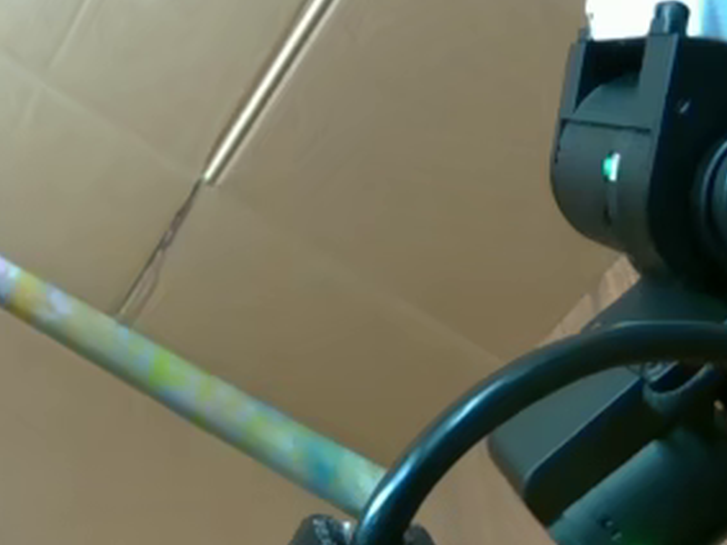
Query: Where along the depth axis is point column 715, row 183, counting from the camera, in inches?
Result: roughly 8.2 inches
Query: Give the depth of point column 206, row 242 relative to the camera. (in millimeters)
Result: roughly 931 millimeters
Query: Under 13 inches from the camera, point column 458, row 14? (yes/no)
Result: no
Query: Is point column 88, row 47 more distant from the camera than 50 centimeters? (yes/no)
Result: yes
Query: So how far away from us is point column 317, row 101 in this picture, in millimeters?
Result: roughly 850 millimeters
